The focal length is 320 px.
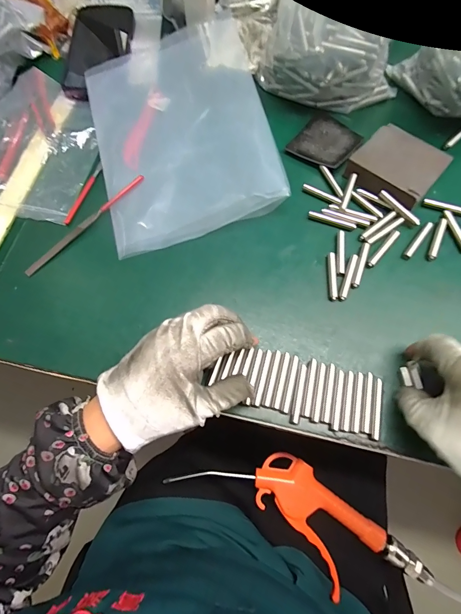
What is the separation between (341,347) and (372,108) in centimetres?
31.2

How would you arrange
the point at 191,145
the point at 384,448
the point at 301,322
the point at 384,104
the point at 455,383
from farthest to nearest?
the point at 384,104, the point at 191,145, the point at 301,322, the point at 384,448, the point at 455,383

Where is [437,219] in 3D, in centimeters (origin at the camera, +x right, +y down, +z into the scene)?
(21.1, -9.0, 33.0)

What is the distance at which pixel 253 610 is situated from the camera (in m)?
0.229

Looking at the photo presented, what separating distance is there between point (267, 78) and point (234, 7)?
11.0cm

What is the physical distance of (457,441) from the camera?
19.9cm

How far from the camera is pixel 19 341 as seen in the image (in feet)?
1.008

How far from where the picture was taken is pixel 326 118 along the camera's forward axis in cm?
39.1

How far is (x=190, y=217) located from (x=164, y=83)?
0.218m

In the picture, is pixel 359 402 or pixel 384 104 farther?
pixel 384 104

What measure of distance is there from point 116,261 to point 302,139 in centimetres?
25.4

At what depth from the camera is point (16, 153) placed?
0.382 meters

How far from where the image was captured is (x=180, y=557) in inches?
11.53

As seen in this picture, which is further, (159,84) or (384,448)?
(159,84)

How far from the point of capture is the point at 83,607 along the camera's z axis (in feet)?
0.683

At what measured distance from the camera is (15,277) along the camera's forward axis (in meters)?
0.329

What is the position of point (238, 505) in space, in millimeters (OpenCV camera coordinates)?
(10, 237, 386)

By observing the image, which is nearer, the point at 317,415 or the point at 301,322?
the point at 317,415

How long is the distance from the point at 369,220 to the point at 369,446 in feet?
0.700

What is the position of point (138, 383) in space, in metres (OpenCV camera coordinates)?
(-0.066, 0.056, 0.236)

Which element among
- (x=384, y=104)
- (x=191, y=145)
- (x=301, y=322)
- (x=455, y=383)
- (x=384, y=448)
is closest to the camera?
(x=455, y=383)

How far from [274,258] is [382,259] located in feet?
0.343

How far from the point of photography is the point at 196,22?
397 mm
